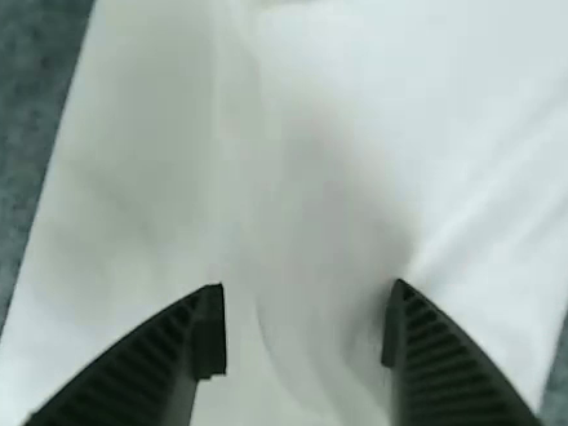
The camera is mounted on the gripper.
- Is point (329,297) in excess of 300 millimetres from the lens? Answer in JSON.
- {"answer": false}
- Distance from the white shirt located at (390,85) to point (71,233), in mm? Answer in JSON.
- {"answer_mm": 89}
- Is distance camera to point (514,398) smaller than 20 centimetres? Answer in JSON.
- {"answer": true}
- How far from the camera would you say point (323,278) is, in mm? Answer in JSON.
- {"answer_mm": 147}
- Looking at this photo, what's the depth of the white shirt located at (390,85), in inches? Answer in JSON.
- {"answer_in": 5.4}
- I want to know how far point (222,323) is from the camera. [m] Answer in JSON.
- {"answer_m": 0.120}
